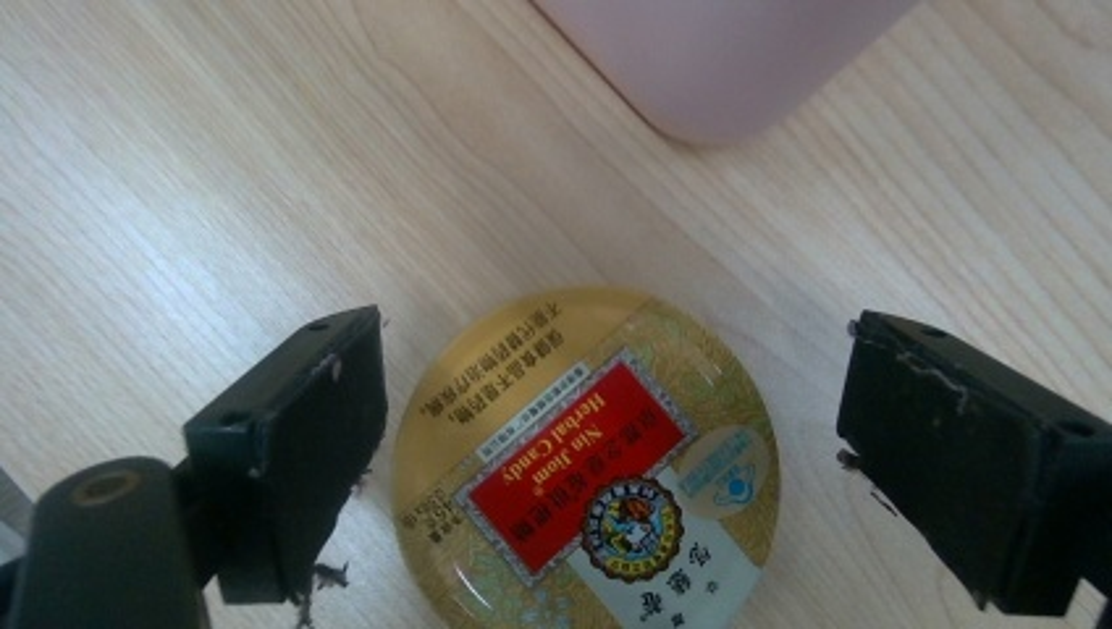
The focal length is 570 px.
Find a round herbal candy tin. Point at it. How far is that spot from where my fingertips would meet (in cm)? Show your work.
Where the fingertips would meet: pixel (599, 358), depth ≈ 11.2 cm
Round herbal candy tin: pixel (588, 467), depth ≈ 10.3 cm
Forward = object depth - fingertip depth = 10.3 - 11.2 = -0.9 cm
Right of the fingertips ≈ -0.3 cm
Down from the fingertips ≈ 1.9 cm
Distance = √(forward² + right² + down²) = √((-0.9)² + (-0.3)² + 1.9²) = 2.1 cm
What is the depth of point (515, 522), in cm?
10.1
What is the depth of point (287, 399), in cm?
6.8
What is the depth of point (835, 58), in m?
0.12
